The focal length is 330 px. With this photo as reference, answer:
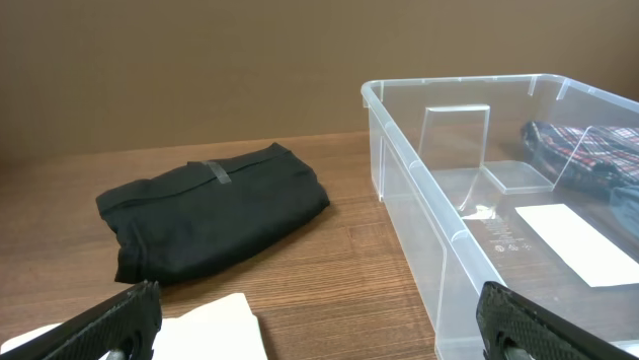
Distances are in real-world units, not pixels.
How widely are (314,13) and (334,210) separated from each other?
12.45 inches

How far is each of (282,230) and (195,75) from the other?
336mm

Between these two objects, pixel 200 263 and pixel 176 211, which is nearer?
pixel 200 263

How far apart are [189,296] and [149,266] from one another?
2.02 inches

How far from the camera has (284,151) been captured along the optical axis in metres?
0.469

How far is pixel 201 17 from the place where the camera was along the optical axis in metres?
0.502

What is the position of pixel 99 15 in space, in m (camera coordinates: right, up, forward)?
(-0.326, 0.243, 0.486)

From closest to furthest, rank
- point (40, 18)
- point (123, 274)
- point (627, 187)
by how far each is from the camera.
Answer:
point (123, 274)
point (627, 187)
point (40, 18)

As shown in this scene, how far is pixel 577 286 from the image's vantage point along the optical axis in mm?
301

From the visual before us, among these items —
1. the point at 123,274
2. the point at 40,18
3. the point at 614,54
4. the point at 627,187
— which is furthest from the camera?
the point at 614,54

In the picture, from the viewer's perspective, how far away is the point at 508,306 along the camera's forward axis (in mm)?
79

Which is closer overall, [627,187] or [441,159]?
[627,187]

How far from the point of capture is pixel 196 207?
363 mm

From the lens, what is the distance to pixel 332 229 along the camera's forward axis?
38.7 cm

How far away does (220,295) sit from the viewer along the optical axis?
0.311 meters

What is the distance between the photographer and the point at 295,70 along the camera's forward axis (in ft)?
1.837

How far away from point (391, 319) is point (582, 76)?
0.651 m

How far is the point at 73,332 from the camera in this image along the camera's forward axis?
6.5 centimetres

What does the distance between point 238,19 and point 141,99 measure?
0.706ft

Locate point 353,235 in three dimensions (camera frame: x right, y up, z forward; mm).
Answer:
(39, -64, 376)

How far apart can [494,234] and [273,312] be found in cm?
25.5

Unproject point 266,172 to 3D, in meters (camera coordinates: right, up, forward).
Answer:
(-0.068, 0.009, 0.426)
